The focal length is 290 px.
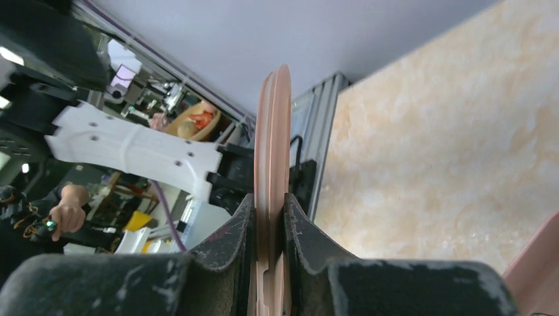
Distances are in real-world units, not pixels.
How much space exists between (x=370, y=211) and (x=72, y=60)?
31.6 cm

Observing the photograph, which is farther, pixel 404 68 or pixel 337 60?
pixel 337 60

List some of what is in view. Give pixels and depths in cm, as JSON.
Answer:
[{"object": "pink lunch box lid", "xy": [273, 144], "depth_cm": 11.0}]

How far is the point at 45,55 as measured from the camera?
0.357 feet

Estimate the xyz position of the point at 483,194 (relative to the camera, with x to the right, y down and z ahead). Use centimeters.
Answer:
(18.3, 3.1, 25.3)

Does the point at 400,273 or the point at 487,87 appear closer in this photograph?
the point at 400,273

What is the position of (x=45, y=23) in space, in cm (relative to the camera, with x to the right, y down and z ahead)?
(-10.4, -6.1, 12.5)

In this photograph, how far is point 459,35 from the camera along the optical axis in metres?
0.38

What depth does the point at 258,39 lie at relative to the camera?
1.833 feet

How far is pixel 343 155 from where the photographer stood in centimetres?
43.9

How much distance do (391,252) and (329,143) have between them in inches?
8.91

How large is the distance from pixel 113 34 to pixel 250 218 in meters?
0.66

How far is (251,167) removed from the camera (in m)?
0.37

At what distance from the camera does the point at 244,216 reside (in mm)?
107

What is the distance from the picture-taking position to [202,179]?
352mm

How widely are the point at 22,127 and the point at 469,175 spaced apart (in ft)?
1.55

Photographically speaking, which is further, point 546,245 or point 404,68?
point 404,68

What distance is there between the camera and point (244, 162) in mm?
375
